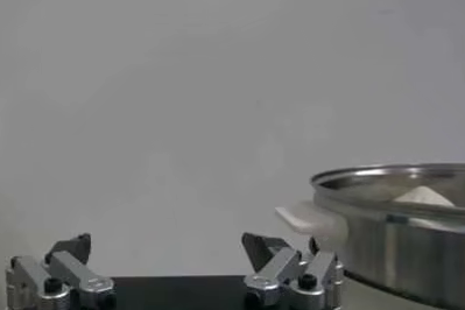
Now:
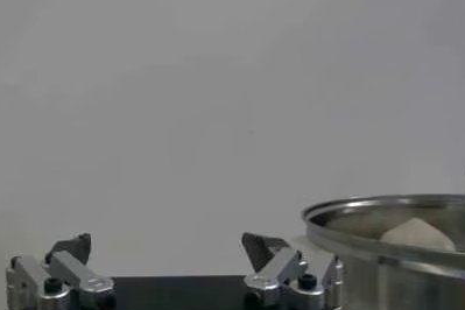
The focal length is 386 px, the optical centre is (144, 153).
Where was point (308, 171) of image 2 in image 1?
[313, 143]
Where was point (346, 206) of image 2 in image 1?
[355, 175]
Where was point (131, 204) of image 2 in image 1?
[135, 175]
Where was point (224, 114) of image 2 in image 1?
[230, 85]
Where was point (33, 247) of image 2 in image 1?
[38, 217]
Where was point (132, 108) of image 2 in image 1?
[137, 78]
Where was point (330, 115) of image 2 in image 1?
[337, 87]
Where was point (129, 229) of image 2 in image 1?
[134, 199]
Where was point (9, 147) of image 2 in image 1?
[14, 117]
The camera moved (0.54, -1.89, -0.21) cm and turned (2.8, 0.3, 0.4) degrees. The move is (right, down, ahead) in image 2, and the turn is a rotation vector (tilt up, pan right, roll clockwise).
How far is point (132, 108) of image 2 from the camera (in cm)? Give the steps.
Match in image 1: (137, 78)
Lens distortion: small
With the camera's turn undone = (137, 78) rotated by (-2.8, -0.3, -0.4) degrees = (135, 97)
Disparity in y = 97 − 108 = -11 px
Pixels from centre = 97 − 153 = -56 px
Depth = (focal length × move down − pixels from centre × move ahead) ÷ disparity = (386 × (-1.89) − (-56) × (-0.21)) ÷ (-11) = (-729.54 − 11.76) ÷ (-11) = -741.3 ÷ (-11) = 67.4 cm
